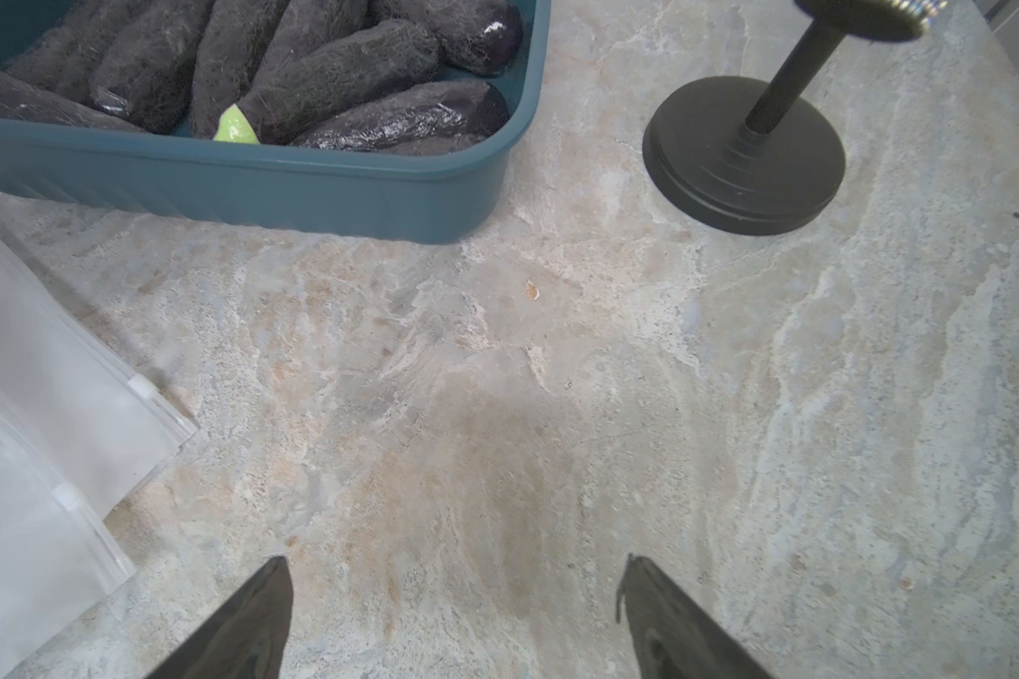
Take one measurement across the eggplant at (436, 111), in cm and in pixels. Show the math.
Real size ~ 11.0 cm
Edges: (315, 127), (506, 103)
Size in the image = sqrt((506 - 315)**2 + (127 - 103)**2) = 193 px
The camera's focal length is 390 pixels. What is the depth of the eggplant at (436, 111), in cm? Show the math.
Depth = focal length * real size / size in the image = 390 * 11.0 / 193 = 22.2 cm
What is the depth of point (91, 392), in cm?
20.1
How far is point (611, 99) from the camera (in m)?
0.279
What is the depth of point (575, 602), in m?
0.165
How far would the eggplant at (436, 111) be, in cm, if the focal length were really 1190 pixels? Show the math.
Depth = focal length * real size / size in the image = 1190 * 11.0 / 193 = 67.8 cm
